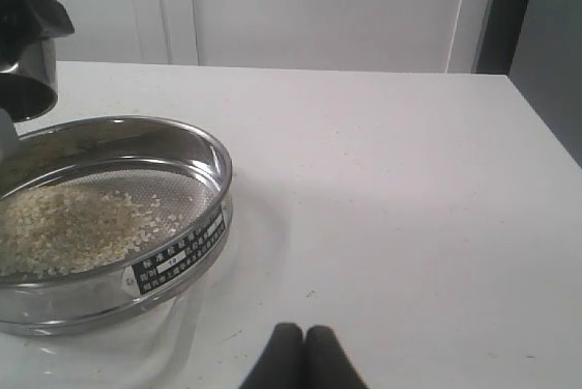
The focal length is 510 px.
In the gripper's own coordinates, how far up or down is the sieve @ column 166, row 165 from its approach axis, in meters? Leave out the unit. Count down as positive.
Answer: 0.035
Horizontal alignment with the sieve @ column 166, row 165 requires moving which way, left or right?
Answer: left
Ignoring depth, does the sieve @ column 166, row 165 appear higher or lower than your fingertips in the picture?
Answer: higher
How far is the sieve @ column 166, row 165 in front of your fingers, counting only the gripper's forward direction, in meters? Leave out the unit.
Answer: 0.340
